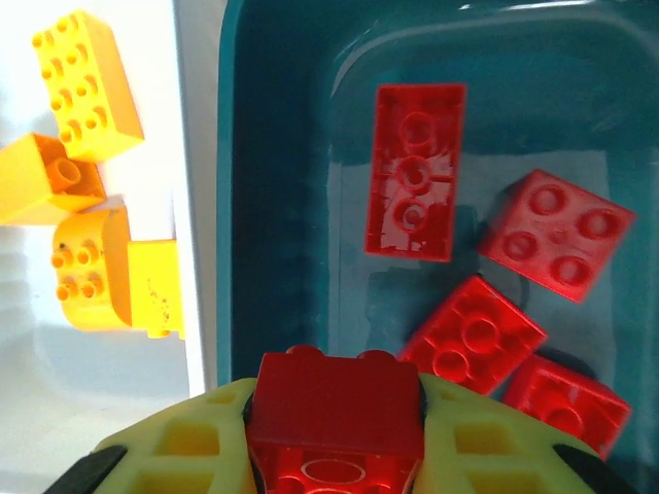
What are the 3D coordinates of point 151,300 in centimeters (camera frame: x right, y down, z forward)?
(-7.6, 2.1, 17.1)

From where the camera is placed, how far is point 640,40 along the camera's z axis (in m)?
0.144

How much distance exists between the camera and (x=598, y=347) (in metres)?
0.154

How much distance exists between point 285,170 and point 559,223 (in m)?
0.098

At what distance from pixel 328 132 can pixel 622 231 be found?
0.115 m

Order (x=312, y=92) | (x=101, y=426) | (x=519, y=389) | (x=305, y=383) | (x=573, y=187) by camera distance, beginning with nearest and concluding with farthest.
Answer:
1. (x=305, y=383)
2. (x=573, y=187)
3. (x=519, y=389)
4. (x=312, y=92)
5. (x=101, y=426)

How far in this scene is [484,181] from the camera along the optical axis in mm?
163

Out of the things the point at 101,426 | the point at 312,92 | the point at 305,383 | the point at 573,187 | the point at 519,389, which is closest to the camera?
the point at 305,383

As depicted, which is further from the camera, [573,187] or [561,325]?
[561,325]

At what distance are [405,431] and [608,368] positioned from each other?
0.427 feet

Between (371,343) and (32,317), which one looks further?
(32,317)

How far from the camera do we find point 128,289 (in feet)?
0.656

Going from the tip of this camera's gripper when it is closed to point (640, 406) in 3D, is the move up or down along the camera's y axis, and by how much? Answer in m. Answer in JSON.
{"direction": "down", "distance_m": 0.024}

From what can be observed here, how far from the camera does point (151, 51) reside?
0.199m

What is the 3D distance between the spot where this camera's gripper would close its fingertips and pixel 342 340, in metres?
0.089

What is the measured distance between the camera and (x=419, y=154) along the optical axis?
0.149m

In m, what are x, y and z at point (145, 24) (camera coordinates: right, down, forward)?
(-0.092, -0.112, 0.197)

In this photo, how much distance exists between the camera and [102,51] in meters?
0.191

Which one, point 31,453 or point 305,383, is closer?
point 305,383

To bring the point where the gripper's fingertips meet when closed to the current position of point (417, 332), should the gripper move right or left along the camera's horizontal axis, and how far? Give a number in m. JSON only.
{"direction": "right", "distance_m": 0.034}

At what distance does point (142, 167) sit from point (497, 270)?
17.7 cm

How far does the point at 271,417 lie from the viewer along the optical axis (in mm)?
71

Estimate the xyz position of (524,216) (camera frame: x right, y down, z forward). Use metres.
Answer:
(0.061, -0.011, 0.126)

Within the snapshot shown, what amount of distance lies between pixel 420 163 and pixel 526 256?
0.050m

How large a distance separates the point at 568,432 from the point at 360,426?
0.109 m

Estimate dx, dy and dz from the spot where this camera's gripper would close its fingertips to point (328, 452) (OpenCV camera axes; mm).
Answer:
(-2, 1, -22)

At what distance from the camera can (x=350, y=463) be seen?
0.238 feet
